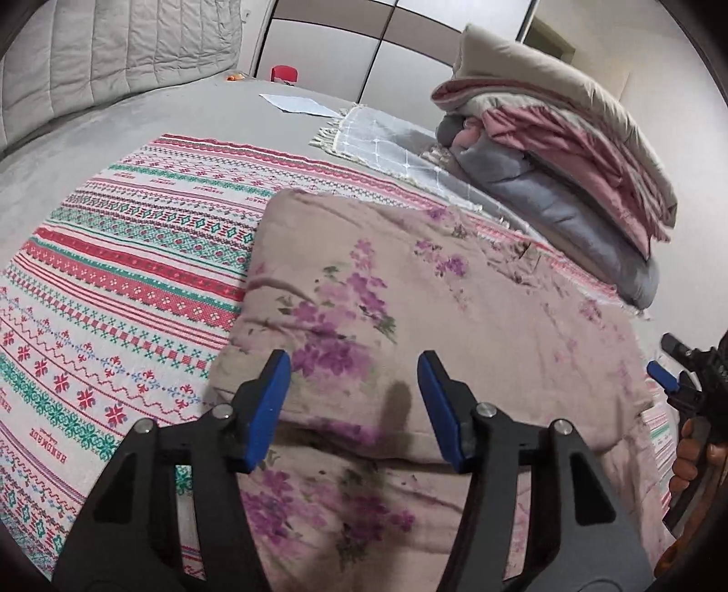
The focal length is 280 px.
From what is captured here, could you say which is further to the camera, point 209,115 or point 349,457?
point 209,115

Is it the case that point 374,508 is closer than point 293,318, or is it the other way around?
point 374,508

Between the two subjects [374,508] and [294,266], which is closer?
[374,508]

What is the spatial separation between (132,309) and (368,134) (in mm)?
708

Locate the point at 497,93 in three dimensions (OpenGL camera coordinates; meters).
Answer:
(0.320, 0.453, -0.455)

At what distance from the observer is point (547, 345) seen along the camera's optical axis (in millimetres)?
225

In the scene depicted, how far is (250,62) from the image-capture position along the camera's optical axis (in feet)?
3.907

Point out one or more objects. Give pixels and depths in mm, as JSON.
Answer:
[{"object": "striped blanket", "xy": [128, 273], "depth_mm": 175}, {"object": "floral garment", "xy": [410, 319], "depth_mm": 181}]

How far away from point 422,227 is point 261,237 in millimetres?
177

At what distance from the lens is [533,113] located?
423 mm

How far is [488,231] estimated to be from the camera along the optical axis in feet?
1.513

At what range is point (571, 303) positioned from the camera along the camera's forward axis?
0.318 m

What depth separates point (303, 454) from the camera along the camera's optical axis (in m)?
0.109

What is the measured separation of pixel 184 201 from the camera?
0.255 metres

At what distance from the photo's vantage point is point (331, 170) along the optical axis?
42.2 centimetres

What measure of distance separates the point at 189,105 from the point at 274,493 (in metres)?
0.793

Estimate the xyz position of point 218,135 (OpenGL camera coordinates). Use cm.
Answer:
(-24.7, 28.6, -40.5)

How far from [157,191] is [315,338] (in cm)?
27.7
